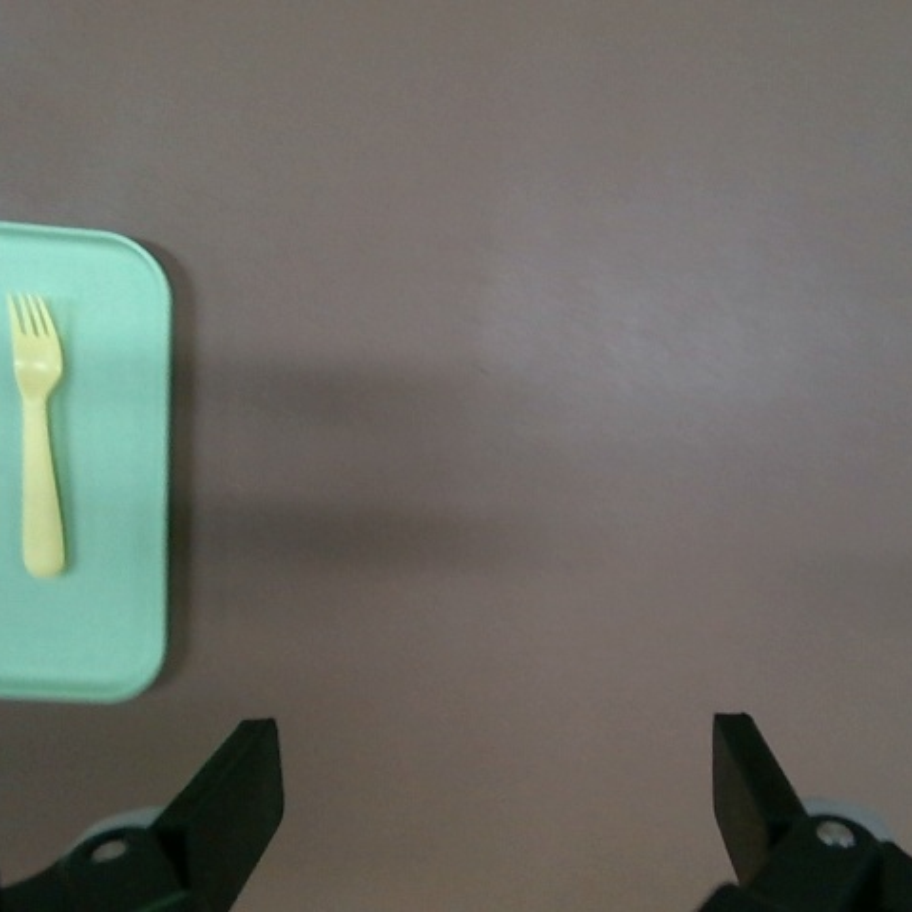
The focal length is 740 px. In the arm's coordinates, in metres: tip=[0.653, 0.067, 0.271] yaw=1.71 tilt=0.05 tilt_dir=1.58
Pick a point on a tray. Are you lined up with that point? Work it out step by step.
Tray: pixel (114, 591)
Spot straight below the gripper: (502, 505)
Gap right in the image: about -0.225 m
Gap up in the image: about -0.045 m
Image right, in the arm's axes = (cos(yaw), sin(yaw)) = (cos(1.71), sin(1.71)) = (-0.139, 0.990)
Image up, in the arm's axes = (-sin(yaw), cos(yaw)) = (-0.990, -0.139)
Move = gap right * image right + gap up * image up = -0.225 * (-0.139, 0.990) + (-0.045) * (-0.990, -0.139) = (0.076, -0.216) m
Target = tip + move = (0.653, 0.067) + (0.076, -0.216) = (0.729, -0.149) m
Distance to move = sqrt(0.076^2 + (-0.216)^2) = 0.229 m
Lined up (within 0.02 m)? 0.229 >= 0.02, so no
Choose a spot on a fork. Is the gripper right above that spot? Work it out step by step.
Fork: pixel (38, 428)
Spot straight below the gripper: (502, 505)
Gap right in the image: about -0.256 m
Gap up in the image: about 0.051 m
Image right, in the arm's axes = (cos(yaw), sin(yaw)) = (cos(1.71), sin(1.71)) = (-0.139, 0.990)
Image up, in the arm's axes = (-sin(yaw), cos(yaw)) = (-0.990, -0.139)
Move = gap right * image right + gap up * image up = -0.256 * (-0.139, 0.990) + 0.051 * (-0.990, -0.139) = (-0.015, -0.261) m
Target = tip + move = (0.653, 0.067) + (-0.015, -0.261) = (0.638, -0.194) m
Distance to move = sqrt((-0.015)^2 + (-0.261)^2) = 0.261 m
Lined up (within 0.02 m)? 0.261 >= 0.02, so no
